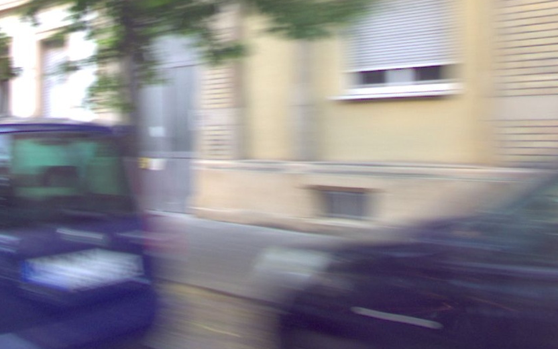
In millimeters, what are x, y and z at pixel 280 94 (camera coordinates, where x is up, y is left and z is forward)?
(1129, -7, 9725)

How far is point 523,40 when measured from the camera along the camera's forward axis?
7500 millimetres

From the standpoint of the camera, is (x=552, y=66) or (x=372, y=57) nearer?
(x=552, y=66)

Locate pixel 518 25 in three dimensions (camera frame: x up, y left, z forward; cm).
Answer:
(160, -261, 752)

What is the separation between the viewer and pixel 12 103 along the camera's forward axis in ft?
49.8

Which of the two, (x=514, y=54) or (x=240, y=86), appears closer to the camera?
(x=514, y=54)

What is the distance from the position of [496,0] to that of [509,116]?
129 cm

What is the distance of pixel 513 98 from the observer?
7.56 m

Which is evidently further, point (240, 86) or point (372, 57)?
point (240, 86)

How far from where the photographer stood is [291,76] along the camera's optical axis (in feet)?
31.3

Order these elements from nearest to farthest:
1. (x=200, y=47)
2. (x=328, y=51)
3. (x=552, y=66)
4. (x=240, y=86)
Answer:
1. (x=552, y=66)
2. (x=200, y=47)
3. (x=328, y=51)
4. (x=240, y=86)

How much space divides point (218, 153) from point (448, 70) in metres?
3.67

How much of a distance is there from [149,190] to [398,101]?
541 centimetres

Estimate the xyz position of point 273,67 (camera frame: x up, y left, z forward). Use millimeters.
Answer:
(1532, 91, 9765)

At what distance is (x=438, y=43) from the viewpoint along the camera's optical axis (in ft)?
27.6

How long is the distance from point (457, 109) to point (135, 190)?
543 centimetres

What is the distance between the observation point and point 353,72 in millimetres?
9146

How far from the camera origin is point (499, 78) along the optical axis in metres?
7.66

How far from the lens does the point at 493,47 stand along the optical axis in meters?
7.87

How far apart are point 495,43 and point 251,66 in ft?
11.9

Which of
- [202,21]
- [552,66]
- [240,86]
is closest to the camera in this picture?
[552,66]

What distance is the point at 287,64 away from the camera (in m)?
9.62

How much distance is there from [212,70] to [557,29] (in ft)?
13.5
